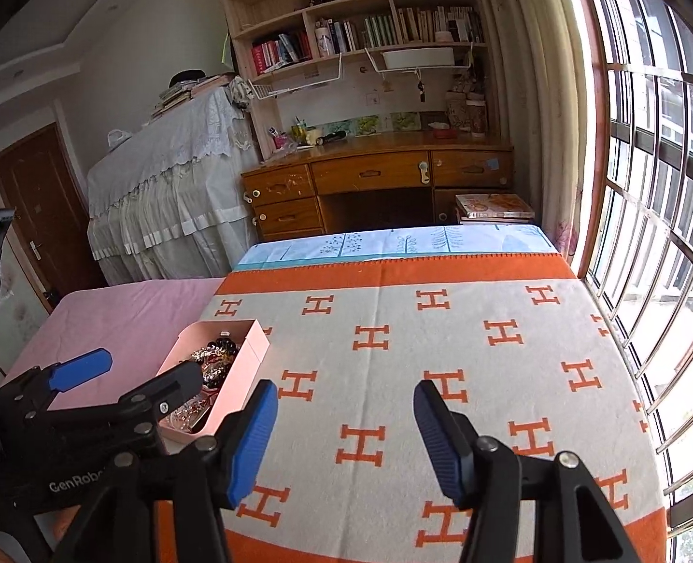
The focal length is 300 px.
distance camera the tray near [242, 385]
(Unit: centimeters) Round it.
The depth is 33 cm.
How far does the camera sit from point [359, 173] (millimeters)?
Somewhere near 1162 mm.
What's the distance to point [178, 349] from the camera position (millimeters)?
Somewhere near 378 mm.
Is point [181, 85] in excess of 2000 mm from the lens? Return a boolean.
False
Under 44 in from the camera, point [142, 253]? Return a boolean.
False
